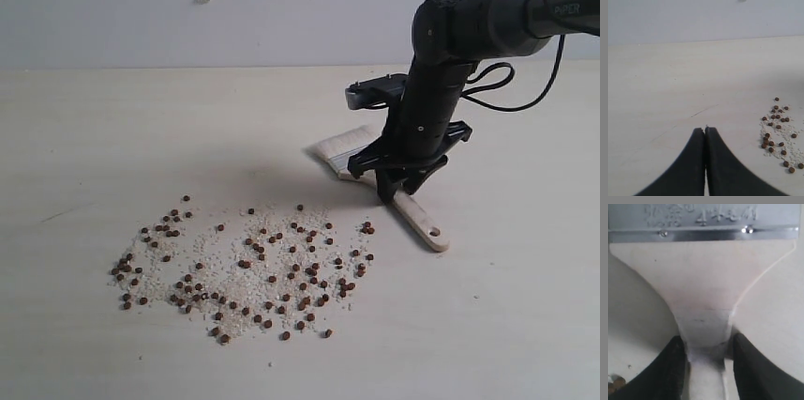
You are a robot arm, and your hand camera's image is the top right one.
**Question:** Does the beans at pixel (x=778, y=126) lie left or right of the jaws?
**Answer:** Right

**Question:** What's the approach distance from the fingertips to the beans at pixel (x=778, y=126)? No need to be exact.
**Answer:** Roughly 20cm

